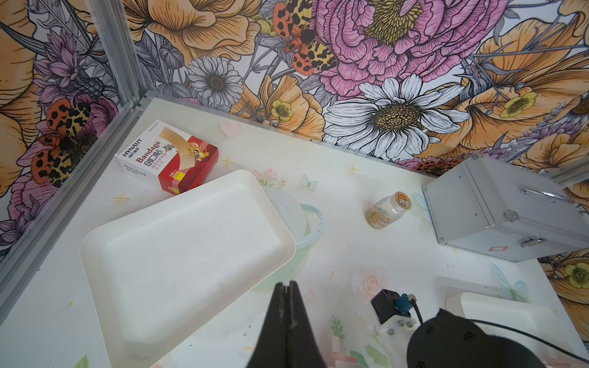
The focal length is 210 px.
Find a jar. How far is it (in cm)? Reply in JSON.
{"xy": [389, 208], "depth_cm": 43.3}
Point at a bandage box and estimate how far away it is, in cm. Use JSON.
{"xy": [170, 159], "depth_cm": 37.5}
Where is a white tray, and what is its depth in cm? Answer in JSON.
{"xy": [175, 259], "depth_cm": 33.3}
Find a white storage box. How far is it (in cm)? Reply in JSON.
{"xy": [502, 212], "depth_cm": 40.6}
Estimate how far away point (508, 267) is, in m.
0.549
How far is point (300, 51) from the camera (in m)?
0.427
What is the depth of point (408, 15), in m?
0.362
